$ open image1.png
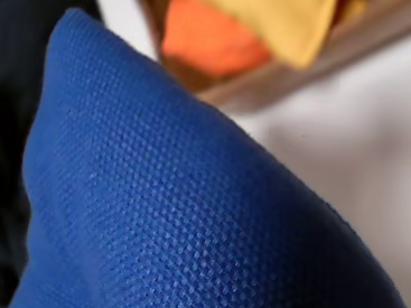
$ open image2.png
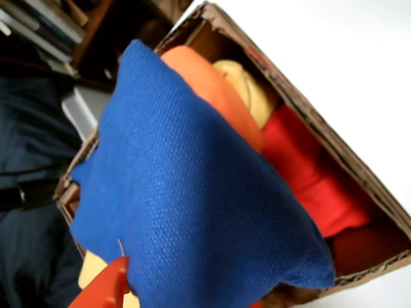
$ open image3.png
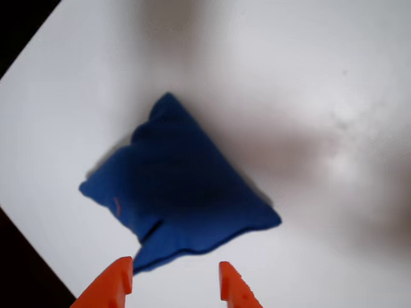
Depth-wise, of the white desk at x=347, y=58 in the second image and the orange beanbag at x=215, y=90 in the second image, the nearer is the orange beanbag.
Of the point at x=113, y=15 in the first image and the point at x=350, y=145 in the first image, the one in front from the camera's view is the point at x=350, y=145 in the first image.
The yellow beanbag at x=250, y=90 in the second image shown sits 0.129 meters from the camera.
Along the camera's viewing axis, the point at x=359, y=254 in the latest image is 0.154 meters out.
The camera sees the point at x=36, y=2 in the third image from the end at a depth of 0.394 meters.
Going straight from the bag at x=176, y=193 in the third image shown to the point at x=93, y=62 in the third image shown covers 0.101 meters.
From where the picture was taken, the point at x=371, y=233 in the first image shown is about 0.237 meters away.
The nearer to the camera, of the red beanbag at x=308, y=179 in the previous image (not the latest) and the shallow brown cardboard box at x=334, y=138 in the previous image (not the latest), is the shallow brown cardboard box.
